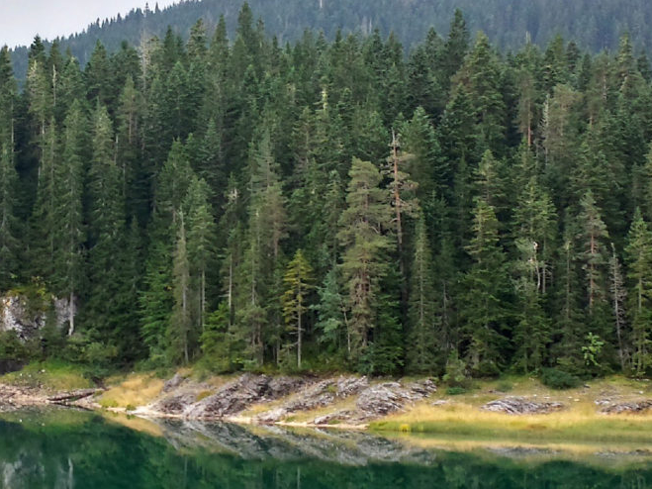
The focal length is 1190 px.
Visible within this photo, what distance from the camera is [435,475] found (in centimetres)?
7216

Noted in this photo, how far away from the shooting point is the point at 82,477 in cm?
7088

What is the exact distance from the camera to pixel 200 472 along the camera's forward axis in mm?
73234

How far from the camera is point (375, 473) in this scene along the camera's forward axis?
7254cm

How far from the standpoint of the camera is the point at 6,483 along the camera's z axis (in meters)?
67.8

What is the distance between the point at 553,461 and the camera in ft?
258

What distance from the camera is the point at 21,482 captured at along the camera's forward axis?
224 feet

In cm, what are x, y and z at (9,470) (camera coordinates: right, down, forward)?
(-2005, 1436, 7312)

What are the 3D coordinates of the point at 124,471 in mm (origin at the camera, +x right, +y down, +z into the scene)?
(-12654, 14276, 73323)

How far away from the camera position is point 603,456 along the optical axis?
265ft

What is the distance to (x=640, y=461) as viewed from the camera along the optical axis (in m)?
79.0

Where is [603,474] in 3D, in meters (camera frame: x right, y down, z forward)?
(16.03, 13.71, 73.32)
